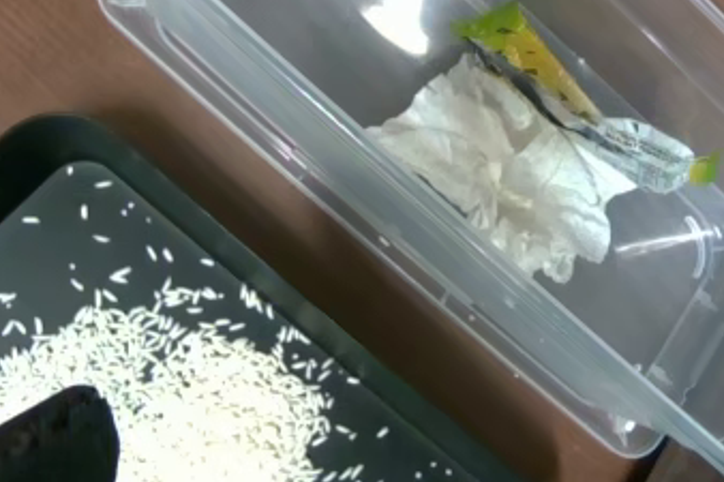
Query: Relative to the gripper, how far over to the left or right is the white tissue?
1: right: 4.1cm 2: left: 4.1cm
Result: 1: right: 4.1cm
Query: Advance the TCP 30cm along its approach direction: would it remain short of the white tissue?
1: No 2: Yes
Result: 1: No
